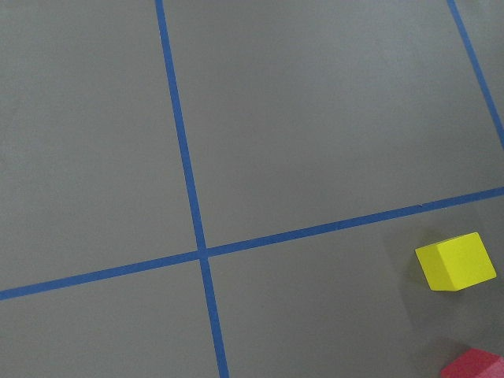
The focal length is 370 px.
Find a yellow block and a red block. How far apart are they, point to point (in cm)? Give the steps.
Yellow block: pixel (455, 264), depth ≈ 38.2 cm
Red block: pixel (475, 364), depth ≈ 38.2 cm
Gap in the image plane ≈ 10.8 cm
Depth gap = 38.2 - 38.2 = 0.0 cm
Straight-line distance = sqrt(gap in the image plane^2 + depth gap^2) = sqrt(10.8^2 + 0.0^2) = 10.8 cm
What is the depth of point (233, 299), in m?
0.41
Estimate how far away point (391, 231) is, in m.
0.44
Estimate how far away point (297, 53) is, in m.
0.48
